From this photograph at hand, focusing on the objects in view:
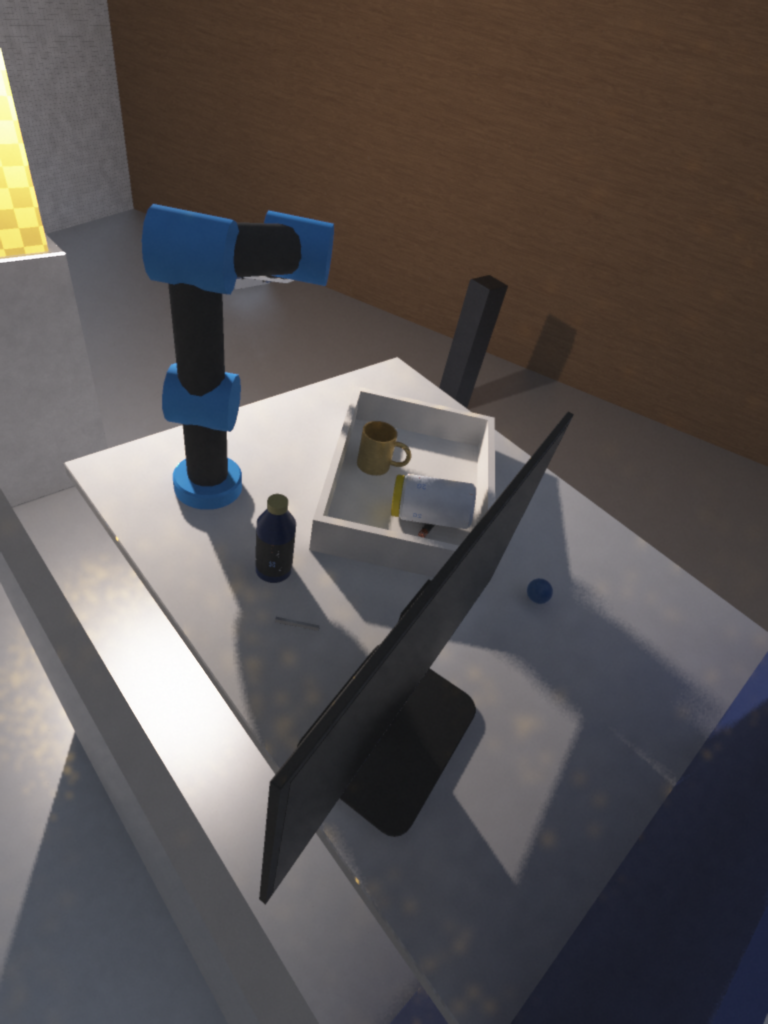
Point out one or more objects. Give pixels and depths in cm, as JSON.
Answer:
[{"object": "jar", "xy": [434, 501], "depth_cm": 96.8}, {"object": "bottle", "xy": [275, 540], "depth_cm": 82.2}]

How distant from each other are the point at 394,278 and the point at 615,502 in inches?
74.47

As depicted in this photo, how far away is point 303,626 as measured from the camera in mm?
842

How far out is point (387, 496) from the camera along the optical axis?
1.074m

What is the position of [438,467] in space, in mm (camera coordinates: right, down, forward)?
(112, -91, 1161)

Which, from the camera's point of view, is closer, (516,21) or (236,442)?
(236,442)

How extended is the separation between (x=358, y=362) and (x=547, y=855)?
2.759 m

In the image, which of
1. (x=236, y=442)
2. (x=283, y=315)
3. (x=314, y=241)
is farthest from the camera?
(x=283, y=315)

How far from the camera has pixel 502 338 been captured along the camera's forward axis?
11.059ft

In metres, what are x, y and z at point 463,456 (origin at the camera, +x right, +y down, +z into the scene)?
(0.168, -0.118, 1.201)

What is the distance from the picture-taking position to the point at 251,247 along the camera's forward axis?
0.747m

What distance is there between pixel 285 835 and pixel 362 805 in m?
0.292

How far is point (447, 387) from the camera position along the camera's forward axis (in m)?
2.863

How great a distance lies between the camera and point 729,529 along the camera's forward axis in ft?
8.764

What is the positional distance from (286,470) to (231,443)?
0.127m

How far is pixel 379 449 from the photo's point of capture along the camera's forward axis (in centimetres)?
106.2

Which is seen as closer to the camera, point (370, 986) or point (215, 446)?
point (215, 446)

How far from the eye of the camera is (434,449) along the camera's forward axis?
1.200 m
